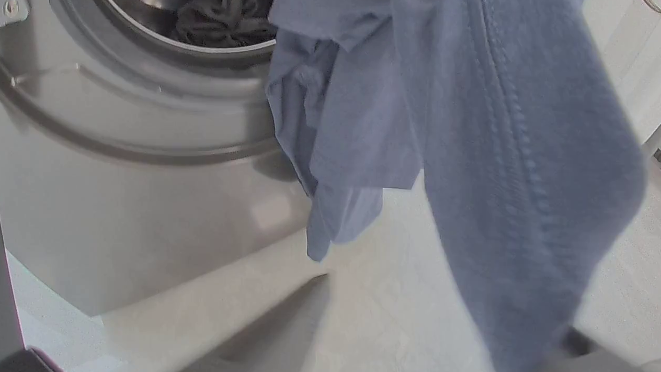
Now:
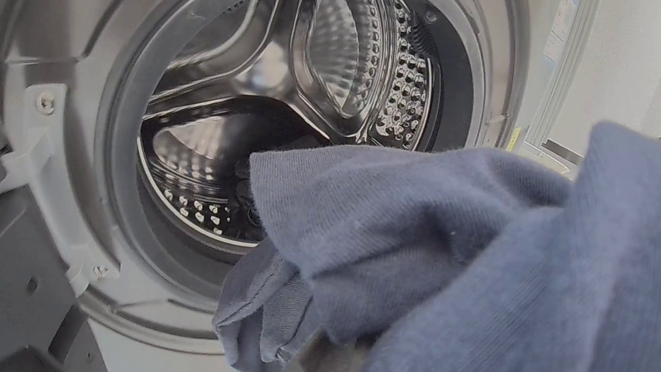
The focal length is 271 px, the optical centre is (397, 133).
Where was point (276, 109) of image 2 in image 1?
out of view
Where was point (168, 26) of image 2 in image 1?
moved
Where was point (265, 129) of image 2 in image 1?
out of view
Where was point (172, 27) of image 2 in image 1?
moved
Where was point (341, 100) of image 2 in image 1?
out of view
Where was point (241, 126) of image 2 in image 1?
out of view
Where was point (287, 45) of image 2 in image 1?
out of view
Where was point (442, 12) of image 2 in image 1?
out of view
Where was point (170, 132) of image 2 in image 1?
out of view
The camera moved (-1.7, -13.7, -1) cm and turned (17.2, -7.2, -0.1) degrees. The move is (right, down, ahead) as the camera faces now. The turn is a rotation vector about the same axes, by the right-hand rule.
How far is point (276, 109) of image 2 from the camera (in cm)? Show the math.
Same point in image 1: out of view, so can't triangulate
Estimated depth ~ 43.4 cm
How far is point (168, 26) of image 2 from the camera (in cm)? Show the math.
Same point in image 1: it moved, so can't triangulate
Estimated depth ~ 9.1 cm
